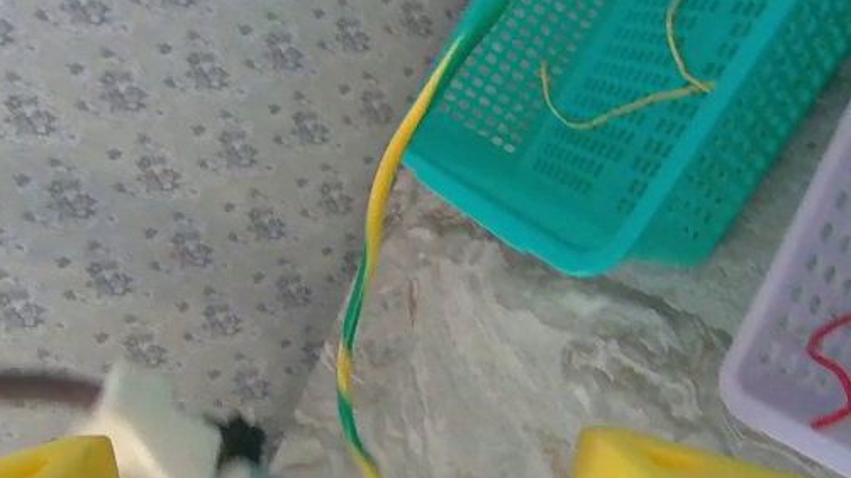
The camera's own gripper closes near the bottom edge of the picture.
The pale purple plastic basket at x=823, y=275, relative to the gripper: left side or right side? Right
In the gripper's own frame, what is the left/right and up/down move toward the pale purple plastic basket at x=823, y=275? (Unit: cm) 21.1 cm right; 7.5 cm down
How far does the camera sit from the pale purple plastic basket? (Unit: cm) Approx. 28.5 cm
